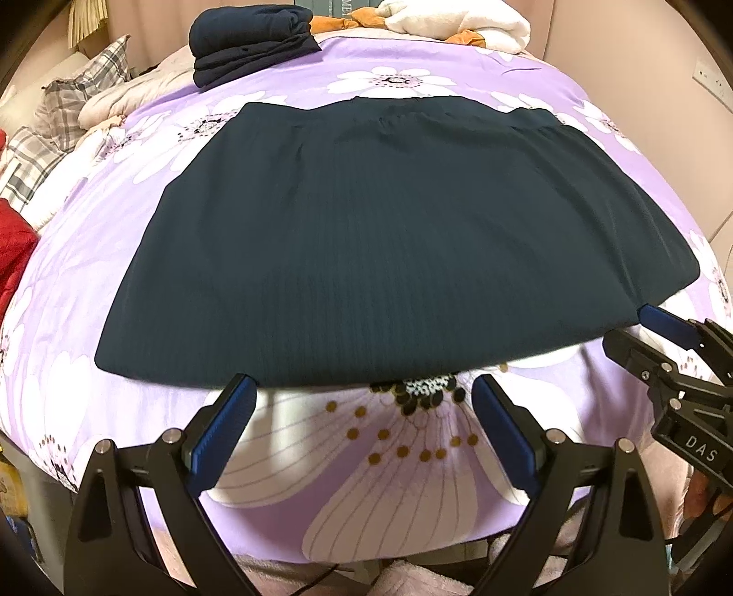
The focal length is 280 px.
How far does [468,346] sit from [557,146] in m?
0.277

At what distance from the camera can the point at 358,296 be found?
5.63 inches

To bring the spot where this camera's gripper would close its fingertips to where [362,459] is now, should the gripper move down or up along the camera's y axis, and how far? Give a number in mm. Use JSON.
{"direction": "down", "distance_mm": 42}

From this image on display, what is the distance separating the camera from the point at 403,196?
18.0 cm

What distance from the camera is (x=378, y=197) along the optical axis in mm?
179

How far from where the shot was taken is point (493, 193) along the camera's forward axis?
0.183 metres

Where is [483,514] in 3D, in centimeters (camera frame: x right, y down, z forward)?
(6.0, 11.1, 10.6)

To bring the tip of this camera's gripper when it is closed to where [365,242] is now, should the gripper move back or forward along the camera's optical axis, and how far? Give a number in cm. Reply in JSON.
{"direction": "forward", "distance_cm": 2.8}

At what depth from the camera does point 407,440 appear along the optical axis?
0.125 m

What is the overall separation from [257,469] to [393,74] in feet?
2.031

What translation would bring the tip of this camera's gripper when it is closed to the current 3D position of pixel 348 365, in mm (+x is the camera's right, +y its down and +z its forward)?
(-9, -4, 0)

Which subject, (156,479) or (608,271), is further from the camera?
(608,271)

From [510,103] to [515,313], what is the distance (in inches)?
18.84

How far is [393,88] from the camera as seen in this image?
371 millimetres

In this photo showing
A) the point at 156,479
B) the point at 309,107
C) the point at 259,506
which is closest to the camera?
the point at 156,479

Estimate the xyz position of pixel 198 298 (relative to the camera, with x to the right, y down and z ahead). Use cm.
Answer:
(-9.2, -0.1, 13.4)

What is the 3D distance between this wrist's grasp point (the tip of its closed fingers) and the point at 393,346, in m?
0.018

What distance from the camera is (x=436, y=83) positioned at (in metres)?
0.406

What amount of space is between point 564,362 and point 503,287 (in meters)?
0.064

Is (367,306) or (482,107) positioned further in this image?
(482,107)

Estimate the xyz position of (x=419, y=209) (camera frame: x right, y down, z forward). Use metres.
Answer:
(0.033, -0.058, 0.173)

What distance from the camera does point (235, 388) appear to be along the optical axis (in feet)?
0.314

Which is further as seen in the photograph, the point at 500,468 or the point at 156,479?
the point at 500,468

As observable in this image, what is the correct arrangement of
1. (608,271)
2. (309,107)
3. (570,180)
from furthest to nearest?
(309,107), (570,180), (608,271)

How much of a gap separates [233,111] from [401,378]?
471 mm

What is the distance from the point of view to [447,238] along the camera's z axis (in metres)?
0.161

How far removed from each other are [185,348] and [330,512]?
0.360 feet
